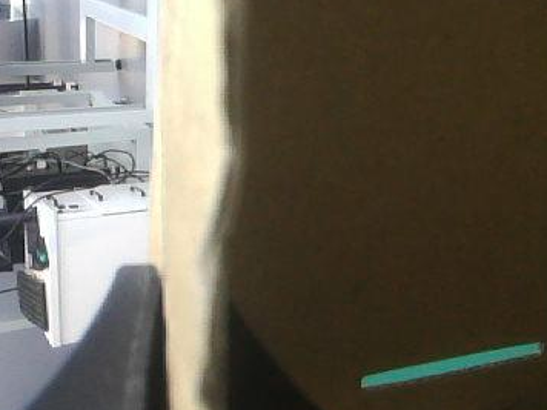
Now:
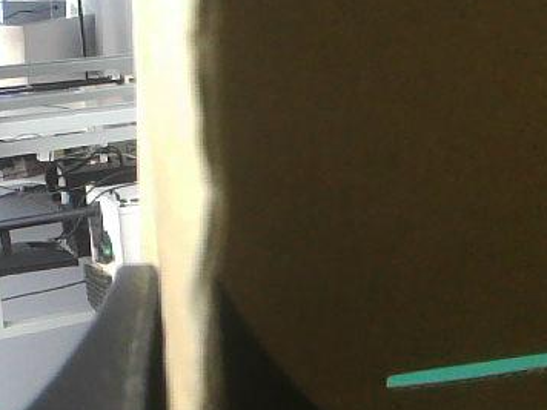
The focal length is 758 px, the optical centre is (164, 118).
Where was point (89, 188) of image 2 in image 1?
[27, 193]
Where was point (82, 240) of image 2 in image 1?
[16, 246]
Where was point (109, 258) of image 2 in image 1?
[44, 265]
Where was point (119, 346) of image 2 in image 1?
on the gripper
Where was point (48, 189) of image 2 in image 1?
out of view
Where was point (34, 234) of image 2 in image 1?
out of view
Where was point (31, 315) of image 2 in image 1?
out of view
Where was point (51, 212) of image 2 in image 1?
out of view
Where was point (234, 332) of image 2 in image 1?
on the gripper
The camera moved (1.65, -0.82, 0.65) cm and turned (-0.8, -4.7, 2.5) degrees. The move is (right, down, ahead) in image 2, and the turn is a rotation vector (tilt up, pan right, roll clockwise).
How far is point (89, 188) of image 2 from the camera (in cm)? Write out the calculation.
Match in image 1: (27, 193)
Lens distortion: small
Without the rotation = (27, 193) rotated by (0.8, 4.7, -2.5) degrees = (94, 186)
Disparity in x = 94 - 89 = 5 px, too small to triangulate
Depth by eye ~ 317.3 cm
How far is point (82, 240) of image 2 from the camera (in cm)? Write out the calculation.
Match in image 1: (16, 246)
Lens distortion: small
Without the rotation = (16, 246) rotated by (0.8, 4.7, -2.5) degrees = (85, 239)
Disparity in x = 85 - 82 = 3 px, too small to triangulate
Depth by eye ~ 290.3 cm
